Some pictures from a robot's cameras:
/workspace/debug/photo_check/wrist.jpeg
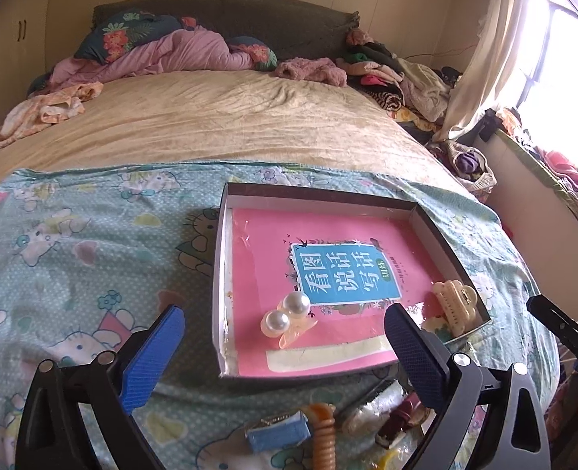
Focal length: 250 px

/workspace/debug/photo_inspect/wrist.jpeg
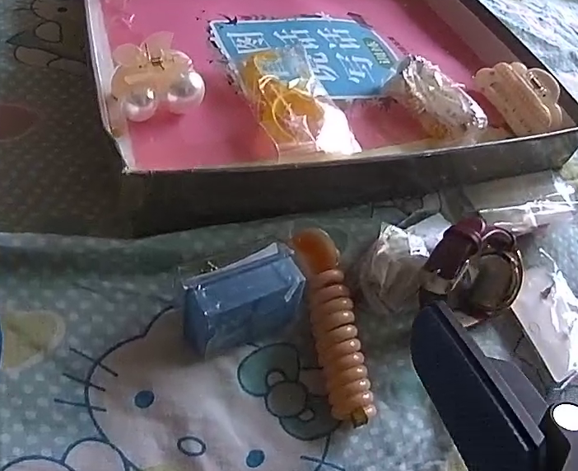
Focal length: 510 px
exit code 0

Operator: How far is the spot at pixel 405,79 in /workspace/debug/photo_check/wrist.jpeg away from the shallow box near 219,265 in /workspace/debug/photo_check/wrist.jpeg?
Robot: The shallow box near 219,265 in /workspace/debug/photo_check/wrist.jpeg lies at a distance from the spot at pixel 405,79 in /workspace/debug/photo_check/wrist.jpeg of about 182.3 centimeters.
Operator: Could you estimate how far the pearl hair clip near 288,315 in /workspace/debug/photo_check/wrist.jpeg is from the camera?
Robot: The range from the camera to the pearl hair clip near 288,315 in /workspace/debug/photo_check/wrist.jpeg is 18.9 centimeters.
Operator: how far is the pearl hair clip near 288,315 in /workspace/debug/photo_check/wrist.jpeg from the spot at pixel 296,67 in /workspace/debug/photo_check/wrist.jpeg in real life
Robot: Going straight from the spot at pixel 296,67 in /workspace/debug/photo_check/wrist.jpeg to the pearl hair clip near 288,315 in /workspace/debug/photo_check/wrist.jpeg covers 137.9 centimeters.
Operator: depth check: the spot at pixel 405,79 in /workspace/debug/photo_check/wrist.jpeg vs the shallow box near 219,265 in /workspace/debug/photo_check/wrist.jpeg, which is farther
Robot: Checking the spot at pixel 405,79 in /workspace/debug/photo_check/wrist.jpeg against the shallow box near 219,265 in /workspace/debug/photo_check/wrist.jpeg, the farther from the camera turns out to be the spot at pixel 405,79 in /workspace/debug/photo_check/wrist.jpeg.
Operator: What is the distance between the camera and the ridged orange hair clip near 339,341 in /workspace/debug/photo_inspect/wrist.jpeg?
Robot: Measured from the camera, the ridged orange hair clip near 339,341 in /workspace/debug/photo_inspect/wrist.jpeg is 19.3 centimeters away.
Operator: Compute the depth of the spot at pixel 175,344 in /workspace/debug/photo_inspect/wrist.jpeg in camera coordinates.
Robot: The distance from the camera to the spot at pixel 175,344 in /workspace/debug/photo_inspect/wrist.jpeg is 18.4 centimeters.
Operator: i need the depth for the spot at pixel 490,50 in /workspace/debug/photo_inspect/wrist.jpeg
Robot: The camera sees the spot at pixel 490,50 in /workspace/debug/photo_inspect/wrist.jpeg at a depth of 36.2 centimeters.
